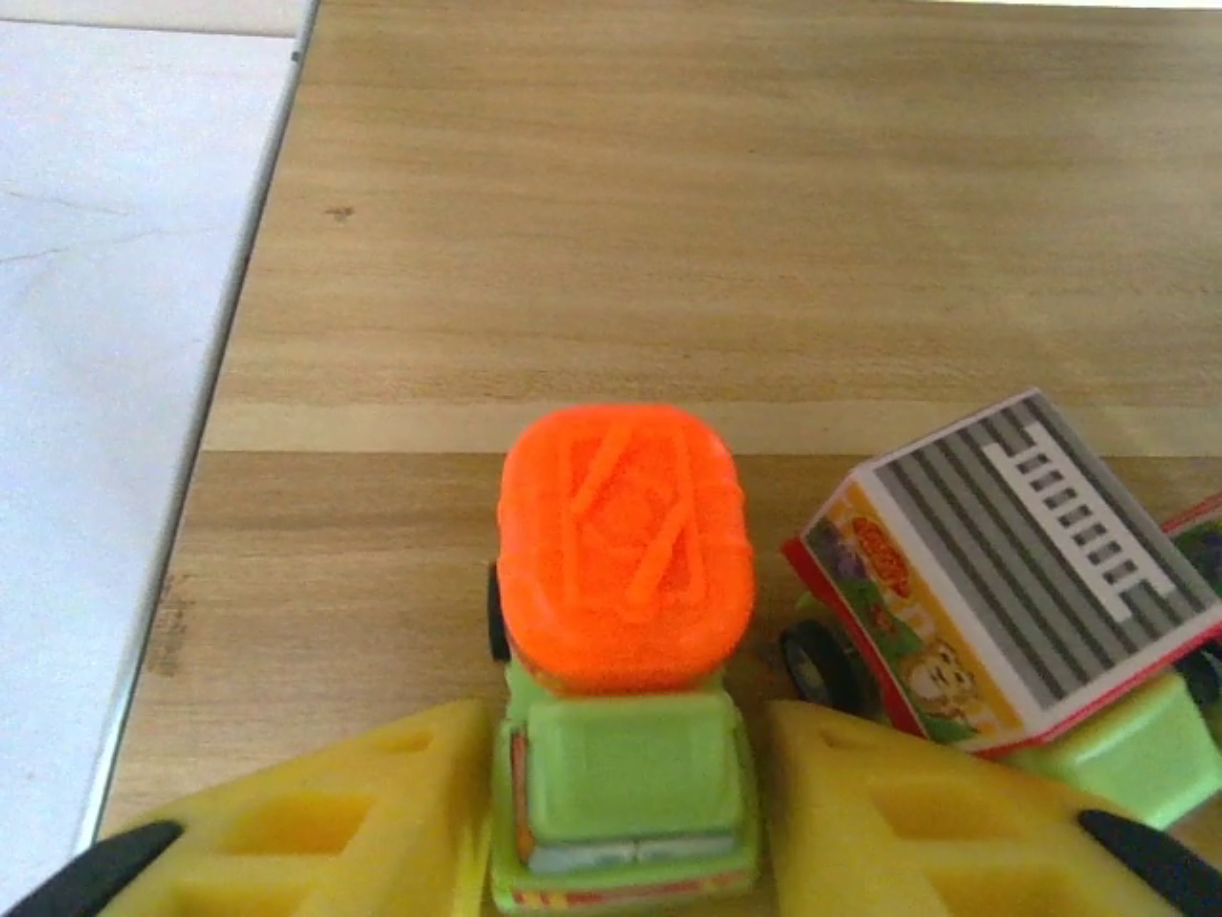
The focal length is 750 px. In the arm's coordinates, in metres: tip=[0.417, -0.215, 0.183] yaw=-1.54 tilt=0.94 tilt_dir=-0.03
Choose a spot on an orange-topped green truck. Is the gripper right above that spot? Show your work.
Orange-topped green truck: at (621, 575)
Going straight down, the gripper lands at: (624, 737)
Gap right in the picture ≈ -0.003 m
Gap up in the picture ≈ 0.008 m
Picture right, in the arm's axes = (cos(yaw), sin(yaw)) = (cos(-1.54), sin(-1.54)) = (0.031, -1.000)
Picture up, in the arm's axes = (-sin(yaw), cos(yaw)) = (1.000, 0.031)
Move = gap right × picture right + gap up × picture up = -0.003 × (0.031, -1.000) + 0.008 × (1.000, 0.031) = (0.008, 0.003) m
New position = tip + move = (0.417, -0.215) + (0.008, 0.003) = (0.425, -0.212) m
Length of the move = √(0.008² + 0.003²) = 0.009 m
Lined up (within 0.02 m)? 0.009 < 0.02, so yes
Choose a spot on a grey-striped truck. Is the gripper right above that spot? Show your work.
Grey-striped truck: at (1012, 562)
Going straight down, the gripper lands at: (624, 737)
Gap right in the picture ≈ 0.035 m
Gap up in the picture ≈ 0.011 m
Picture right, in the arm's axes = (cos(yaw), sin(yaw)) = (cos(-1.54), sin(-1.54)) = (0.031, -1.000)
Picture up, in the arm's axes = (-sin(yaw), cos(yaw)) = (1.000, 0.031)
Move = gap right × picture right + gap up × picture up = 0.035 × (0.031, -1.000) + 0.011 × (1.000, 0.031) = (0.012, -0.035) m
New position = tip + move = (0.417, -0.215) + (0.012, -0.035) = (0.429, -0.250) m
Length of the move = √(0.012² + (-0.035)²) = 0.037 m
Lined up (within 0.02 m)? 0.037 ≥ 0.02, so no
